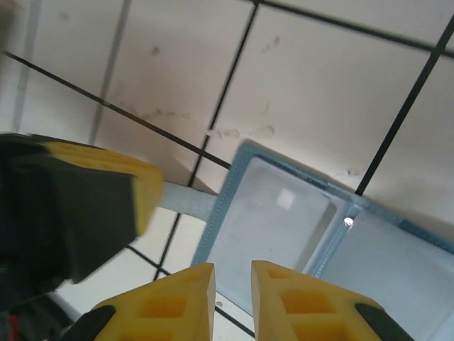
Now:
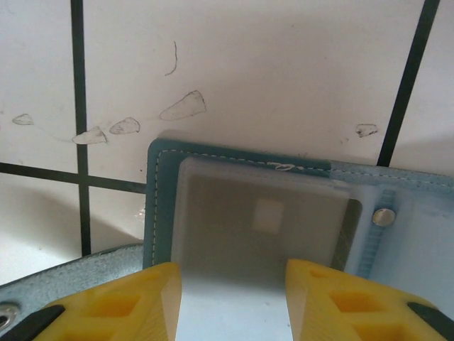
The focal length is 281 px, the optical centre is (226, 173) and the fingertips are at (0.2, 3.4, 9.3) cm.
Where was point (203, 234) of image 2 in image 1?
[250, 198]
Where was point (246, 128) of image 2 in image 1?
[290, 151]
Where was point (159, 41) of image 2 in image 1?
[261, 98]
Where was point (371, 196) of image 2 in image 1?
[343, 206]
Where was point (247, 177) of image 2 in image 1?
[281, 174]
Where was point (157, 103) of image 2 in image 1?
[251, 126]
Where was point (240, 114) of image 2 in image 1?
[289, 143]
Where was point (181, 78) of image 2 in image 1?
[266, 118]
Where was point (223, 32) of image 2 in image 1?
[293, 102]
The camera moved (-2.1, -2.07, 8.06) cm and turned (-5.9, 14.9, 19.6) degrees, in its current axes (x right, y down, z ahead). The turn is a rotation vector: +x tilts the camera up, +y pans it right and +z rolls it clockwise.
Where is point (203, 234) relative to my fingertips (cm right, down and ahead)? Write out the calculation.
Same point in image 1: (250, 198)
Lens distortion: small
Without the rotation = (250, 198) rotated by (5.9, -14.9, -19.6) degrees = (180, 172)
Disparity in y = 172 - 234 = -62 px
Pixels from centre = 172 - 173 = -1 px
Depth = (focal length * move down - pixels from centre * move ahead) / disparity = (281 * (-2.07) - (-1) * 8.06) / (-62) = (-581.67 - (-8.06)) / (-62) = -573.61 / (-62) = 9.3 cm
Right of the camera = (x - centre x) * depth / focal length = (203 - 226) * 9.3 / 281 = -0.8 cm
Down from the camera = (y - centre y) * depth / focal length = (234 - 173) * 9.3 / 281 = 2.0 cm
From the fingertips = (right, down, depth) - fingertips = (-0.8, 2.0, 9.3) - (0.2, 3.4, 9.3) = (-1.0, -1.4, 0.0) cm
If I closed now, would that point be between the fingertips? maybe
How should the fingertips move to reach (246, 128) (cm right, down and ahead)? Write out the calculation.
Same point in image 1: (290, 151)
Lens distortion: small
Without the rotation = (290, 151) rotated by (5.9, -14.9, -19.6) degrees = (202, 115)
Disparity in x = 202 - 246 = -44 px
Pixels from centre = 202 - 226 = -24 px
Depth = (focal length * move right - pixels from centre * move ahead) / disparity = (281 * (-2.1) - (-24) * 8.06) / (-44) = (-590.1 - (-193.44)) / (-44) = -396.66 / (-44) = 9.0 cm
Right of the camera = (x - centre x) * depth / focal length = (246 - 226) * 9.0 / 281 = 0.6 cm
Down from the camera = (y - centre y) * depth / focal length = (128 - 173) * 9.0 / 281 = -1.4 cm
From the fingertips = (right, down, depth) - fingertips = (0.6, -1.4, 9.0) - (0.2, 3.4, 9.3) = (0.4, -4.8, -0.3) cm
If I closed now, would that point be between the fingertips? no
